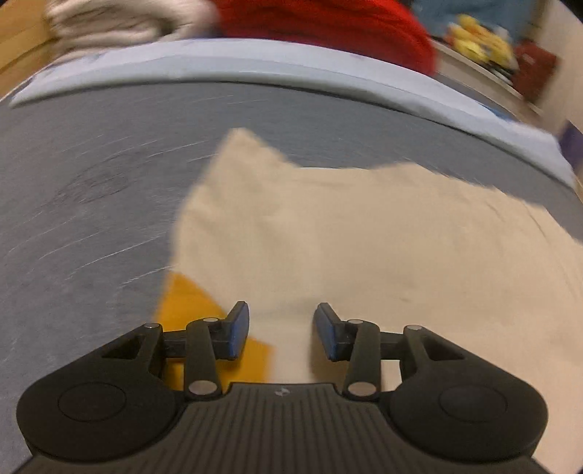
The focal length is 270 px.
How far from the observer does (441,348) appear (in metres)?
0.078

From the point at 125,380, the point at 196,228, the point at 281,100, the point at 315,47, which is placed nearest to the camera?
the point at 125,380

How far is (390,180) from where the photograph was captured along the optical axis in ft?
0.885

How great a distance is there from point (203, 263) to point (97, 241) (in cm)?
10.3

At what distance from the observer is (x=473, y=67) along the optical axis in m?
0.858

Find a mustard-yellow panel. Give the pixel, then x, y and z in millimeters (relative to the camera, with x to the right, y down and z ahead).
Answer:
[182, 298], at (-66, 35, 162)

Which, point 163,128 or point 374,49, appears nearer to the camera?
point 163,128

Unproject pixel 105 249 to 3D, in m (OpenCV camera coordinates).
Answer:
(-0.146, 0.005, 0.186)

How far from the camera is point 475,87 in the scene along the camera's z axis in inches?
36.58

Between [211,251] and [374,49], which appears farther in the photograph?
[374,49]

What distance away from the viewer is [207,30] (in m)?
0.506

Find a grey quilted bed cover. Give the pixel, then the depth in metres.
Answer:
[91,182], 0.231 metres

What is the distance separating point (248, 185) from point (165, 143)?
0.459ft

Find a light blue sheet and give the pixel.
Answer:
(254, 58)

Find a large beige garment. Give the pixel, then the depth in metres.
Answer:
[364, 237], 0.214 metres

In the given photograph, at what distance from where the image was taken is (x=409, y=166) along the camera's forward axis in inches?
11.73

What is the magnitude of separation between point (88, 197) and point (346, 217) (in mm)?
252

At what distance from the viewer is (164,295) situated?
0.167m

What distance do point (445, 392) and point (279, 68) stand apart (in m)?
0.554

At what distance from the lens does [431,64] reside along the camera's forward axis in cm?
54.7

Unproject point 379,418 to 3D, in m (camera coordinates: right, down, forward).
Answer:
(0.021, 0.039, 0.048)
